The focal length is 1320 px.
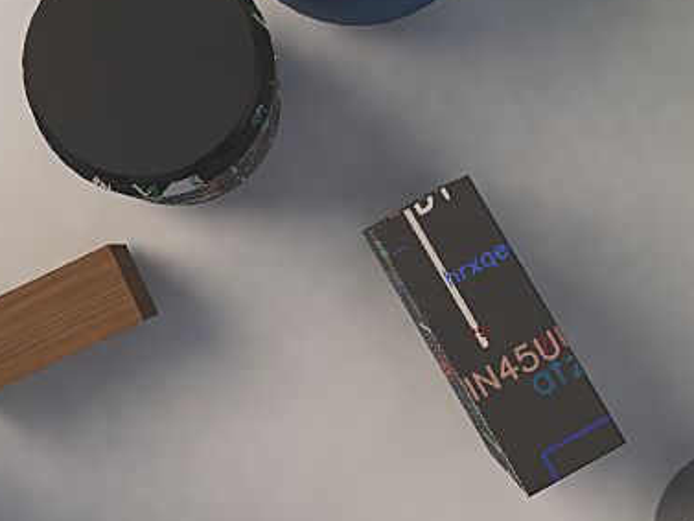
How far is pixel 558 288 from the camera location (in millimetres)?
452

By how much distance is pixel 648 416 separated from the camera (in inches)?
17.84

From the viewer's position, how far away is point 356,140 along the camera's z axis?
0.449 m

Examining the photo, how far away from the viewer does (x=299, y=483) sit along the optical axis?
0.450 meters

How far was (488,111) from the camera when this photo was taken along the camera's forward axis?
0.450 meters

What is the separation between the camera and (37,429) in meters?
0.447

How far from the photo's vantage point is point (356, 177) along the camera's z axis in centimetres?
44.9

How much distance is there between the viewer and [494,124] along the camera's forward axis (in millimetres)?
450

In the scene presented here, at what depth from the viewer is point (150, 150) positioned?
342 mm
